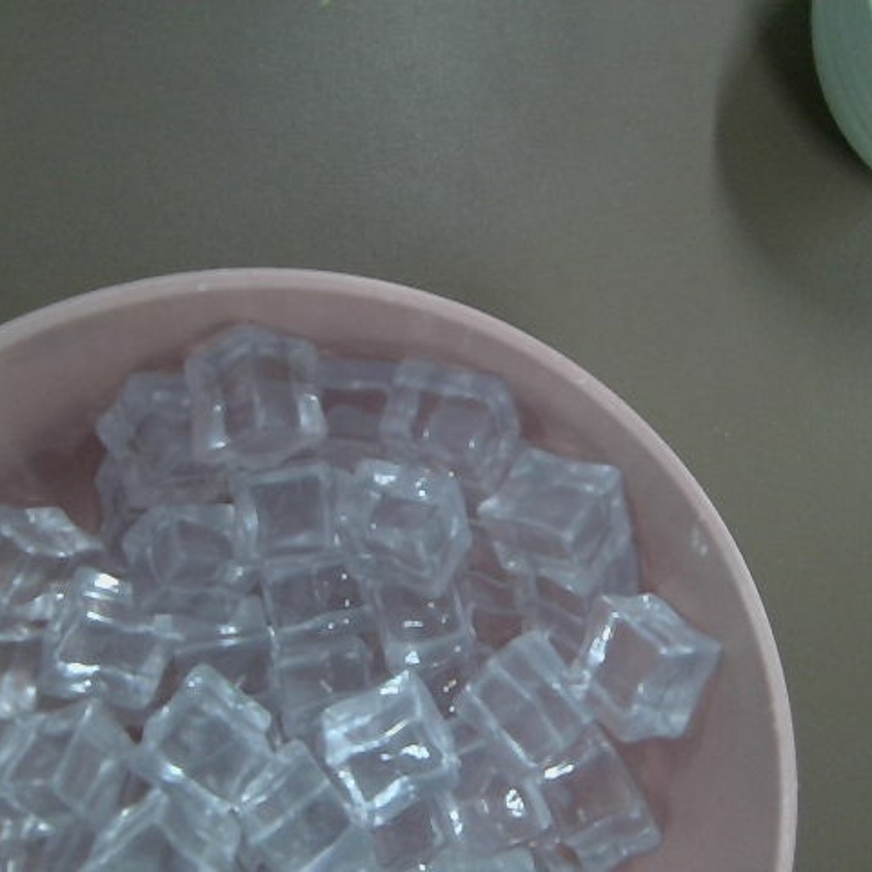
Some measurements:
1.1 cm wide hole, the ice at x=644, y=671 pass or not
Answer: no
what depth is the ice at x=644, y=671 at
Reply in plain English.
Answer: The distance from the camera to the ice at x=644, y=671 is 190 mm.
